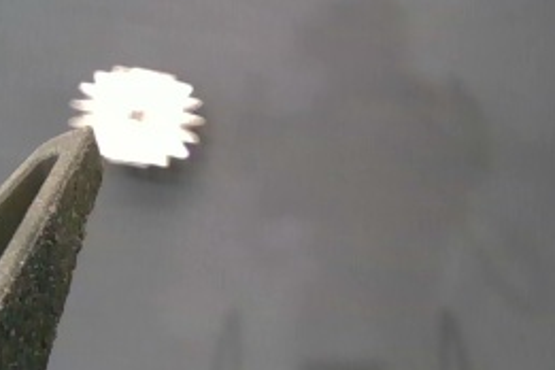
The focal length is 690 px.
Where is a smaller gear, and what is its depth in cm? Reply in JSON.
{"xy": [139, 105], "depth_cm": 33.8}
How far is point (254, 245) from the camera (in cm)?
35.2
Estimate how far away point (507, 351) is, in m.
0.34
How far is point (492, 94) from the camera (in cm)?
37.0
